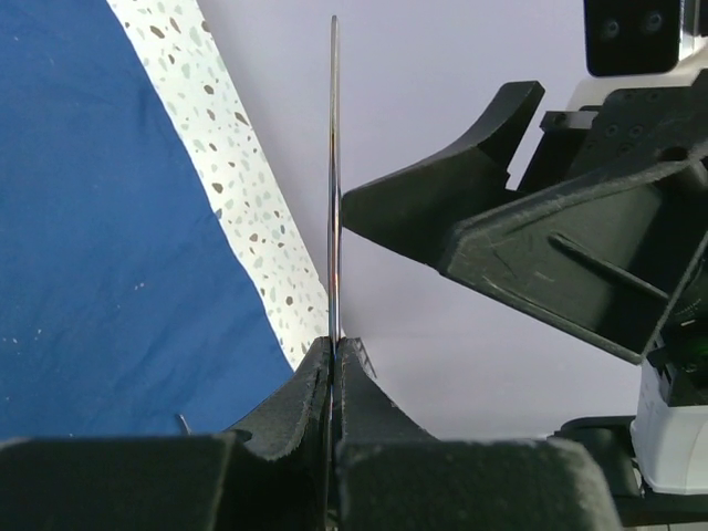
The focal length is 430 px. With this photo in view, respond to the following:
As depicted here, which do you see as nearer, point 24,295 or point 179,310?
point 24,295

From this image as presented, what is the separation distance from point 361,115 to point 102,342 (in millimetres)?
481

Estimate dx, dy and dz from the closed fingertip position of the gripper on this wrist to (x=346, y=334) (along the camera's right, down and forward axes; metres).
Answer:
(-0.021, 0.107, 0.717)

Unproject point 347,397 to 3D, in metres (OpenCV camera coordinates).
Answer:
(-0.003, 0.027, 0.090)

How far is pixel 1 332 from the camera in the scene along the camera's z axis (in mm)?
315

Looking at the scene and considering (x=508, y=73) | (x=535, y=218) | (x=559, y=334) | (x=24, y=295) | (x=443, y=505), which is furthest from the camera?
(x=559, y=334)

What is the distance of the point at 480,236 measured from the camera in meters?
0.113

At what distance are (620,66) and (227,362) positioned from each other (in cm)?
47.1

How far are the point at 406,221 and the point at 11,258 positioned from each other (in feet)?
1.076

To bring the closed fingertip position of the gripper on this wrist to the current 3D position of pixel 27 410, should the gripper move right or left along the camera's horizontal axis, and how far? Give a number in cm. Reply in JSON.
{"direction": "left", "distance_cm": 24.1}

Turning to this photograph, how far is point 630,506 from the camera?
40.2 cm

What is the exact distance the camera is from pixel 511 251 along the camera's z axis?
0.119m

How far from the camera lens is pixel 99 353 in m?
0.375

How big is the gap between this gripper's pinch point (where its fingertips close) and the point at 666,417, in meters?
0.303

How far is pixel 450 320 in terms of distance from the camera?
79.8 cm

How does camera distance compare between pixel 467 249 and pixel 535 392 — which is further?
pixel 535 392

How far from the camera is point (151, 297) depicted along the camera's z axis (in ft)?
1.433

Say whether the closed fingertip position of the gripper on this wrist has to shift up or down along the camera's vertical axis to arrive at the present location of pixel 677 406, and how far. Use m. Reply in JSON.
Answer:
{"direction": "down", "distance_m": 0.066}

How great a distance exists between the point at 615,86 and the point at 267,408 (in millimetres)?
216

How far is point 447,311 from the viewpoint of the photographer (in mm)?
791

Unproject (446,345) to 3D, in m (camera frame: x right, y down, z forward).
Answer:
(0.162, 0.146, 0.824)

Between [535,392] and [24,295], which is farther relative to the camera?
[535,392]

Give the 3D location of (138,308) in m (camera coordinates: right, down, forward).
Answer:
(-0.219, 0.038, 0.422)

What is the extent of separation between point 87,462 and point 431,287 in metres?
0.759

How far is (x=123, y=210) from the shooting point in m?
0.430

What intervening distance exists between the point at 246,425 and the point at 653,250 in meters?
0.140

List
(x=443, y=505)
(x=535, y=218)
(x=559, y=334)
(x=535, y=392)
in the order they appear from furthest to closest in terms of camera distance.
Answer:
1. (x=535, y=392)
2. (x=559, y=334)
3. (x=535, y=218)
4. (x=443, y=505)
